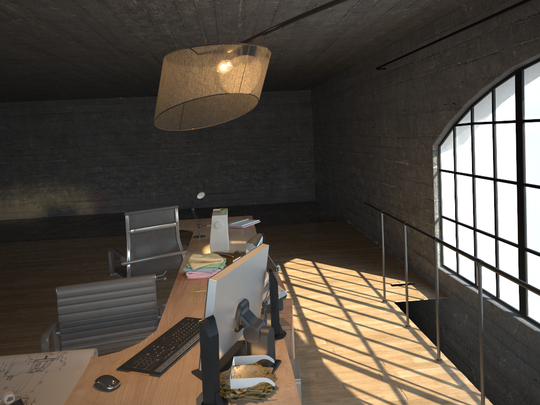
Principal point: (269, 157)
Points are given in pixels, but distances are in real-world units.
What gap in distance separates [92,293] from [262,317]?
90 cm

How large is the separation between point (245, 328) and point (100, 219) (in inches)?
349

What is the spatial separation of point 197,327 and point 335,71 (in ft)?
20.0

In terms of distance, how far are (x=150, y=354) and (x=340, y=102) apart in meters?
6.63

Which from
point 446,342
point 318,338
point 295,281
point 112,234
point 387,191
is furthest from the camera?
point 112,234

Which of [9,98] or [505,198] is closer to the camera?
[9,98]

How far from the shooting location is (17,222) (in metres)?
9.95

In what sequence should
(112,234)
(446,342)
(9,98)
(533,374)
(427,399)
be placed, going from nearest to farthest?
1. (427,399)
2. (533,374)
3. (446,342)
4. (112,234)
5. (9,98)

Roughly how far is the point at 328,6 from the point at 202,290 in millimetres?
1798

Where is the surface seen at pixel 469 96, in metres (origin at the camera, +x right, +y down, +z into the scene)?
(1.58, -0.48, 3.69)

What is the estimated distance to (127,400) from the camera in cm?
150

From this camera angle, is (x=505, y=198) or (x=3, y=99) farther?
(x=505, y=198)

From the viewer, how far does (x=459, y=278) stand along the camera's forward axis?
410 centimetres

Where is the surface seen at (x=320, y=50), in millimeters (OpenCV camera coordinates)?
(598, -1263, 5525)

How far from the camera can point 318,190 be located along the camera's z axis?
1045 cm

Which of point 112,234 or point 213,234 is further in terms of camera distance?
point 112,234

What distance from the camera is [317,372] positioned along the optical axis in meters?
3.04

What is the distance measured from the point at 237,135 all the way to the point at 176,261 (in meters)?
7.03

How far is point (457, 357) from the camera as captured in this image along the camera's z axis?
4124mm

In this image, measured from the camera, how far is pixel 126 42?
4514mm

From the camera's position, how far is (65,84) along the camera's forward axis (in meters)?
7.59

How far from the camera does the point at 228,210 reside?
33.3 ft

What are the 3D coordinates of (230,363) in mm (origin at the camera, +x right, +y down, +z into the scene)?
(-145, 753, 1700)
